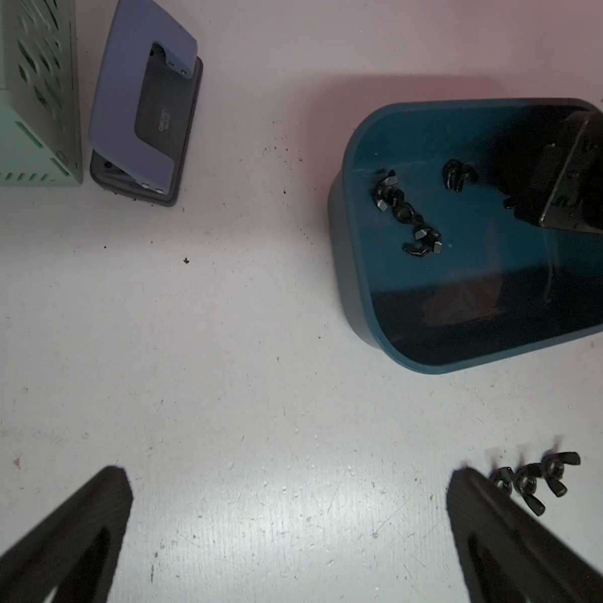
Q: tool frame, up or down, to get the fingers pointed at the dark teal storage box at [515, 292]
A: For pointing at the dark teal storage box at [515, 292], the required vertical shift in the gripper's frame is down.
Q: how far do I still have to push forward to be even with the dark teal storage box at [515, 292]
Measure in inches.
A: The gripper's remaining advance to be level with the dark teal storage box at [515, 292] is 8.5in.
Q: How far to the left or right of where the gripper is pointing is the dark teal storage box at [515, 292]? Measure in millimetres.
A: The side-to-side move that centers the gripper on the dark teal storage box at [515, 292] is 210mm right.
